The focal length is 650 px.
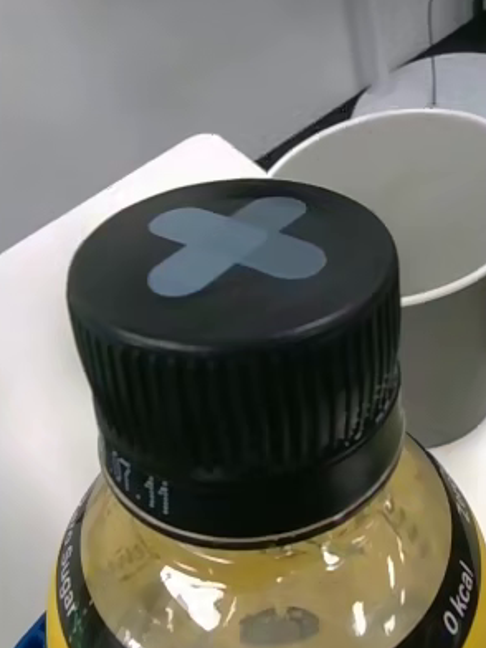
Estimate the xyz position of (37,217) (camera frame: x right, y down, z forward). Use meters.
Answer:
(-0.593, -0.305, 1.952)

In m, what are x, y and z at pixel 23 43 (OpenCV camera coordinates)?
(-0.537, -0.686, 1.687)

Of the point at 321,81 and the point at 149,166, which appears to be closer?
the point at 149,166

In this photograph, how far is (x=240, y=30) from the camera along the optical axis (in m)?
1.990

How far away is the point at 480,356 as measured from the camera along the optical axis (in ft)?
1.565

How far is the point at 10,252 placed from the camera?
0.997 m

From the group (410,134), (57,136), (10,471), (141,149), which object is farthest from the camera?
(141,149)

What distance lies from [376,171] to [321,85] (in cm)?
184.7

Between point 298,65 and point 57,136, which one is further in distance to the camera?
point 298,65

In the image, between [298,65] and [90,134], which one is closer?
[90,134]

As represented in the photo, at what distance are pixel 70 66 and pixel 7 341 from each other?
1.155 meters

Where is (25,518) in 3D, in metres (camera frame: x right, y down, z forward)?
(-0.224, 0.201, 0.670)

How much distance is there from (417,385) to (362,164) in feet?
0.649

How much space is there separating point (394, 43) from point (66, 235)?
1.796 m

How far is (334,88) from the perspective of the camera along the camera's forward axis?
7.596 ft

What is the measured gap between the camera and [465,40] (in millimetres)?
2440

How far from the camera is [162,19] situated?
6.049 ft

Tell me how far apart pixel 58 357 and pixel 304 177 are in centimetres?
42.0

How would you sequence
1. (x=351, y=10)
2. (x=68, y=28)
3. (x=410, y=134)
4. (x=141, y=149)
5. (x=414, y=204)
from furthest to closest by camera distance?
(x=351, y=10) > (x=141, y=149) > (x=68, y=28) > (x=414, y=204) > (x=410, y=134)

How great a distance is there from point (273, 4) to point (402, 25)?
0.566 metres

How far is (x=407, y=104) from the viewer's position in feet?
7.214

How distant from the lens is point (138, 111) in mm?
1951

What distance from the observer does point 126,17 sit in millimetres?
1789
